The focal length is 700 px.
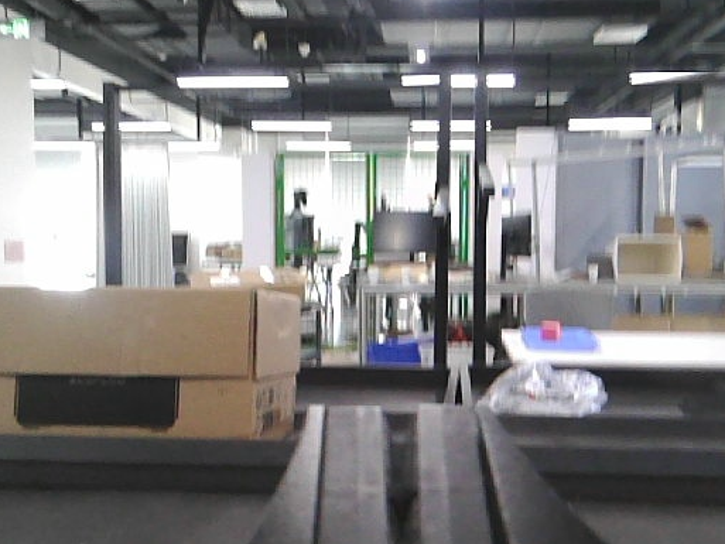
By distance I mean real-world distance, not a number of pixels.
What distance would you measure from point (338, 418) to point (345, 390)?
1.71m

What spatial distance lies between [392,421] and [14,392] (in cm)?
108.3

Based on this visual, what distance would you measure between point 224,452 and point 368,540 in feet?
3.11

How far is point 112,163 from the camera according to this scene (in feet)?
6.71

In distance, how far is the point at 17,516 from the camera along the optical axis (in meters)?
0.94

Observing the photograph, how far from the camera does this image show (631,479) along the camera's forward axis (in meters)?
0.91

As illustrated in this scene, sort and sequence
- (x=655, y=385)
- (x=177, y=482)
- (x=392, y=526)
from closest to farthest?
(x=392, y=526), (x=177, y=482), (x=655, y=385)

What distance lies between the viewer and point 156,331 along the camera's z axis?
1.02m

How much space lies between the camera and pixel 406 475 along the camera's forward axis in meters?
0.09

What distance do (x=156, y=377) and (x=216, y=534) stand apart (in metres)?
0.26

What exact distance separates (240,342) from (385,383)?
0.88m

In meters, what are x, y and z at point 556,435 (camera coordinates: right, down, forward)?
(0.316, 0.268, 1.140)

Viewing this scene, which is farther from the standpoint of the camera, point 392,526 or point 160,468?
point 160,468

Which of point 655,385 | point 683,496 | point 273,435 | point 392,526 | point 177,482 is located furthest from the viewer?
point 655,385

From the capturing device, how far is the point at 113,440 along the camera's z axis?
100.3 cm

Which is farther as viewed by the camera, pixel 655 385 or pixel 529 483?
pixel 655 385

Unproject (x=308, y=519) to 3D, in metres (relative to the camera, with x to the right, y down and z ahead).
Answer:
(-0.006, 0.029, 0.084)

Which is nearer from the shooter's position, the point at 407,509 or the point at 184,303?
the point at 407,509

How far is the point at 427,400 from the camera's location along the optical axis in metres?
1.64

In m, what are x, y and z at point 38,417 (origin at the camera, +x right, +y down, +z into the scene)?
(-0.462, 0.209, 1.044)

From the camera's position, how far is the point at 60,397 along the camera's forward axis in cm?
104.0

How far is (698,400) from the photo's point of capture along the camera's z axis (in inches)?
64.96
